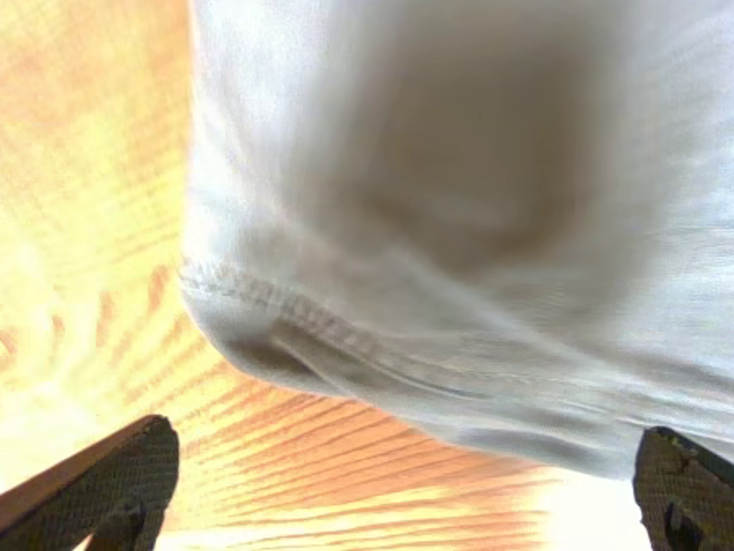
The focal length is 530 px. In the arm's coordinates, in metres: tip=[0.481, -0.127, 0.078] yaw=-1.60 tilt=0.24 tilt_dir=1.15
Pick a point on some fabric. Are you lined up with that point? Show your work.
Fabric: pixel (557, 203)
Spot straight below the gripper: (464, 276)
Offset right in the image ≈ 0.026 m
Offset up in the image ≈ 0.026 m
Image right, in the arm's axes = (cos(yaw), sin(yaw)) = (cos(-1.60), sin(-1.60)) = (-0.029, -1.000)
Image up, in the arm's axes = (-sin(yaw), cos(yaw)) = (1.000, -0.029)
Move = offset right × image right + offset up × image up = 0.026 × (-0.029, -1.000) + 0.026 × (1.000, -0.029) = (0.025, -0.027) m
Goal = tip + move = (0.481, -0.127) + (0.025, -0.027) = (0.506, -0.154) m
Distance to move = √(0.025² + (-0.027)²) = 0.037 m
Lined up (within 0.02 m)? 0.037 ≥ 0.02, so no
